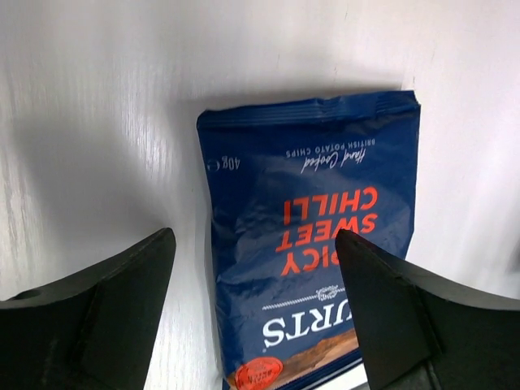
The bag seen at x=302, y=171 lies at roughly 0.15m from the camera.
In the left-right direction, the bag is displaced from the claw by 0.02m to the right.
